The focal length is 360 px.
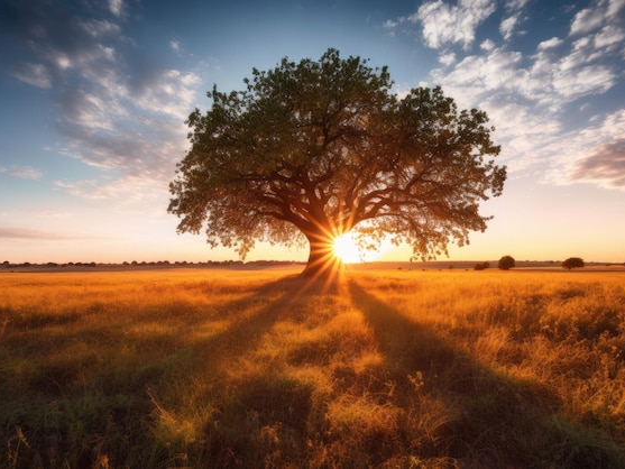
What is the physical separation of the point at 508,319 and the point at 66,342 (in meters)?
11.1

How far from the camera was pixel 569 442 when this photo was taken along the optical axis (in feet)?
14.0

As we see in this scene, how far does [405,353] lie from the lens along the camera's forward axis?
719 cm

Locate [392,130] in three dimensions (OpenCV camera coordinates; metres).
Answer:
(4.74, -6.19, 21.39)

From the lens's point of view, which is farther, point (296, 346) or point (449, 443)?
point (296, 346)

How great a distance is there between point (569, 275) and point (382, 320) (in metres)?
31.9

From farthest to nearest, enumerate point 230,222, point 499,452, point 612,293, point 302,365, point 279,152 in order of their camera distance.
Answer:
1. point 230,222
2. point 279,152
3. point 612,293
4. point 302,365
5. point 499,452

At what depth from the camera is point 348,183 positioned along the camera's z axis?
24322 millimetres

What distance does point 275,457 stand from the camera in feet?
13.1

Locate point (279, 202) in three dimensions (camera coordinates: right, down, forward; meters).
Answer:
(-2.29, -2.26, 25.29)

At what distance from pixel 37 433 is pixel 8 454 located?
2.11 ft

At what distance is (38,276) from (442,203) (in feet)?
167

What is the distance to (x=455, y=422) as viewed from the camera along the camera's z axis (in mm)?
4737

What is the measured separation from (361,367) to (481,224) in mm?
18918

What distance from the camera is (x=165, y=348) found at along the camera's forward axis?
7.97 m

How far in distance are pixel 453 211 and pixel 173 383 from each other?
20.3m

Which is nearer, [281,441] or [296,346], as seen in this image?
[281,441]

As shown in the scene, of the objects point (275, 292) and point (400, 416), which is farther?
point (275, 292)

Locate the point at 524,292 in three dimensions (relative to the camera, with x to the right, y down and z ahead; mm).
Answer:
(8470, 2301, 14384)

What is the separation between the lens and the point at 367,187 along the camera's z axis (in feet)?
82.3

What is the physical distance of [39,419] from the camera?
4.71 metres

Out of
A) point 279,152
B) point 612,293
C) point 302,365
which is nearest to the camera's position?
point 302,365

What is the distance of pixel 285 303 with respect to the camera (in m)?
14.6
